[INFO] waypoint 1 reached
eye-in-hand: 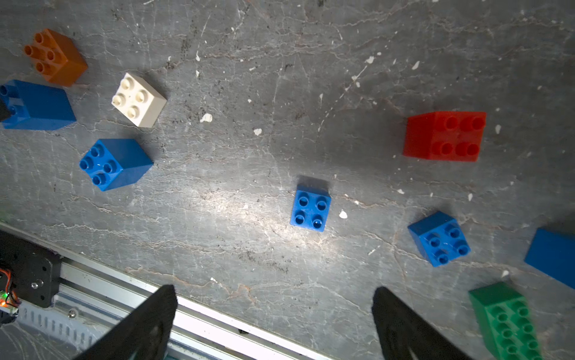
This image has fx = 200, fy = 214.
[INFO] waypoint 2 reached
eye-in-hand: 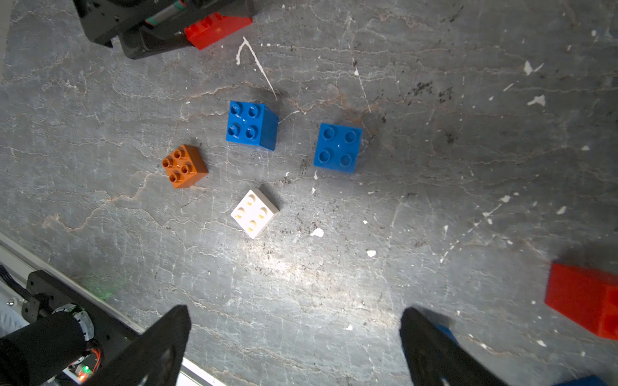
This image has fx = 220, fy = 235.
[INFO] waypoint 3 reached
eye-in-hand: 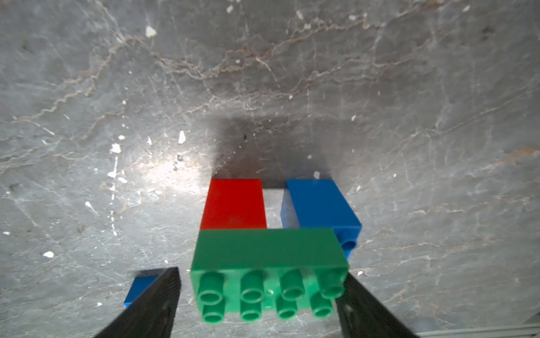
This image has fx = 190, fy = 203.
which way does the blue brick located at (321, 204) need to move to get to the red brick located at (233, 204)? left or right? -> left
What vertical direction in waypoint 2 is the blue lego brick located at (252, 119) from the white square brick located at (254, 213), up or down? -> up
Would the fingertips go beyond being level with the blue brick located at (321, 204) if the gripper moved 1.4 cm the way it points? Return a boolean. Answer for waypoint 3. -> false
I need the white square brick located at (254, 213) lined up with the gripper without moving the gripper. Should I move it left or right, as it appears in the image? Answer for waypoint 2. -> right
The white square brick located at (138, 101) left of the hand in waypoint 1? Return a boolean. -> true
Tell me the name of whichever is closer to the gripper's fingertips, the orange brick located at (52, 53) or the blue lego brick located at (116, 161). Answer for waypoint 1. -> blue lego brick
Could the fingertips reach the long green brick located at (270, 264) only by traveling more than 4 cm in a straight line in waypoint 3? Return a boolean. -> false
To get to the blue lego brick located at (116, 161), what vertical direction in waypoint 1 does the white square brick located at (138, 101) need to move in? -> down
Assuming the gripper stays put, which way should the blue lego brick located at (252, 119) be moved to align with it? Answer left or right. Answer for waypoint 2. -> right
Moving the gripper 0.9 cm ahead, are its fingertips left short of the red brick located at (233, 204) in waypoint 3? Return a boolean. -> true
